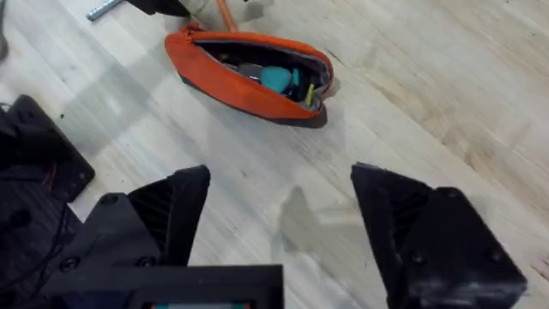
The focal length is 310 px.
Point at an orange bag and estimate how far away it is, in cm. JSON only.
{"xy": [249, 81], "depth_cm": 36.9}
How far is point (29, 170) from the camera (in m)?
0.499
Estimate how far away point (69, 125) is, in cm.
51.8
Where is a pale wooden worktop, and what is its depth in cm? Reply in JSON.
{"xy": [446, 94], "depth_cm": 40.8}
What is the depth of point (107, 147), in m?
0.500
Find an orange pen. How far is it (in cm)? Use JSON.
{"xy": [224, 14], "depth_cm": 47.4}
